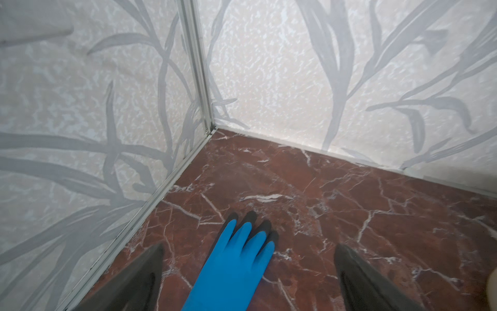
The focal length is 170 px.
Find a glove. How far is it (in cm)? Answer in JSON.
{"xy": [240, 253], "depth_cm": 29.7}
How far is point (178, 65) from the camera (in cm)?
44.6
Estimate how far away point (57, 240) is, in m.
0.288
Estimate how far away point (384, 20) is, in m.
0.321
